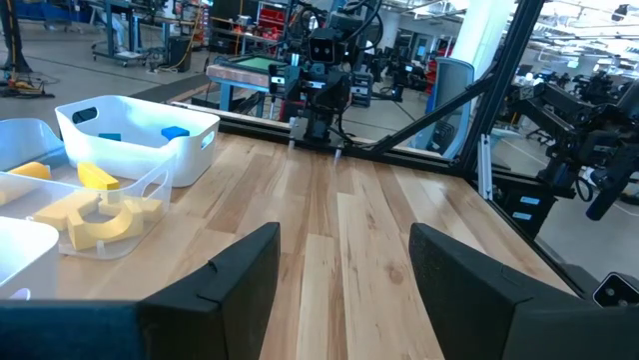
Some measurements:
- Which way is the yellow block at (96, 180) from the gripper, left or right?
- Left.
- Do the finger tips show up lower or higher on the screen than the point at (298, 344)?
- Higher.
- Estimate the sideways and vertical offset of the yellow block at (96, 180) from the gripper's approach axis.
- Left by 27.5 cm, then down by 7.0 cm.
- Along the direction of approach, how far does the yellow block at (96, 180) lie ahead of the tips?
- 25.6 cm.
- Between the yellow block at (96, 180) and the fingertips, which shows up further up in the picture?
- The yellow block at (96, 180).
